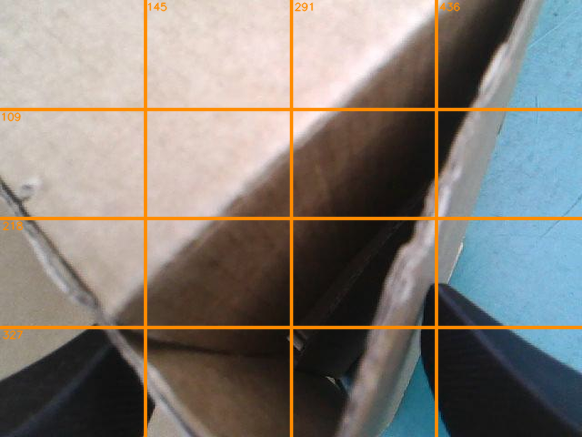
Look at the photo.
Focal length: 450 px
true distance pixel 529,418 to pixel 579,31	0.248 meters
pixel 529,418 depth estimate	0.071 meters
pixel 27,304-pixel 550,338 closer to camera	pixel 550,338
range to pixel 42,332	0.297 meters
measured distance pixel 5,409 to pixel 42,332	0.268 meters
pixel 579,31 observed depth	0.247 meters
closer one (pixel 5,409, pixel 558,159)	pixel 5,409
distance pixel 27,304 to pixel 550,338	0.313 meters
